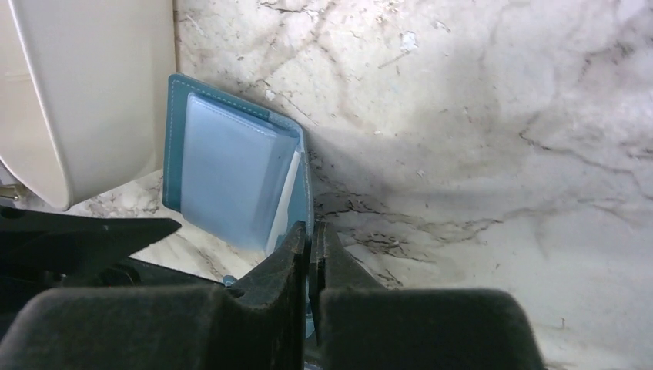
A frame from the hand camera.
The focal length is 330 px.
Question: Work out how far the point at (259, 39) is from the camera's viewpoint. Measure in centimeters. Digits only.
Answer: 17.6

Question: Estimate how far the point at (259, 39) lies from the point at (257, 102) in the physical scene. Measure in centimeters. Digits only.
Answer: 3.4

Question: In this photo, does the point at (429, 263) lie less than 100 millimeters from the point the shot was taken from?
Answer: no

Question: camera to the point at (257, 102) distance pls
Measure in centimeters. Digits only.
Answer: 19.4

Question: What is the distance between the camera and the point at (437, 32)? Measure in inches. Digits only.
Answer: 5.2

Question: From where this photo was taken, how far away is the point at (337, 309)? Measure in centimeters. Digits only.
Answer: 3.3

